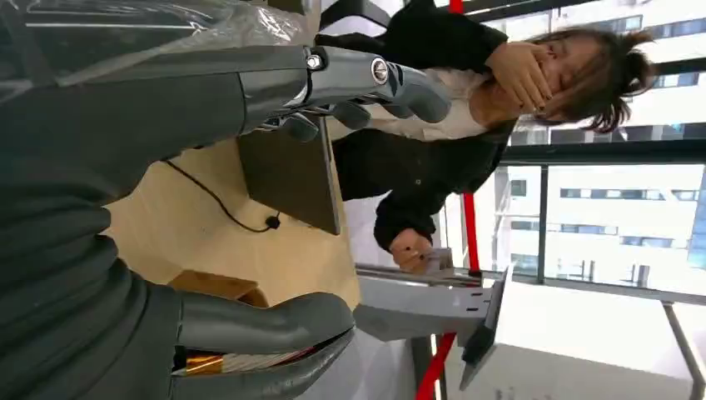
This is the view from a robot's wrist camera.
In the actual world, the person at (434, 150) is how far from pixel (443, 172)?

0.056 m

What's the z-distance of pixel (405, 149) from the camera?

0.847 m

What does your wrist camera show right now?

The view is turned sideways and shows a dark robotic hand over a light wooden surface, with a person in a black jacket holding a hand over their mouth near large windows.

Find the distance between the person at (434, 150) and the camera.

0.840 m

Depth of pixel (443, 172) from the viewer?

0.849 m

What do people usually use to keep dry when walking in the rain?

An umbrella or raincoat

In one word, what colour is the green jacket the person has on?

Black

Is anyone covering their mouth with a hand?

Yes, someone is.

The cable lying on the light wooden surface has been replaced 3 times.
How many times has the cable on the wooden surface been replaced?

It has been replaced 3 times.

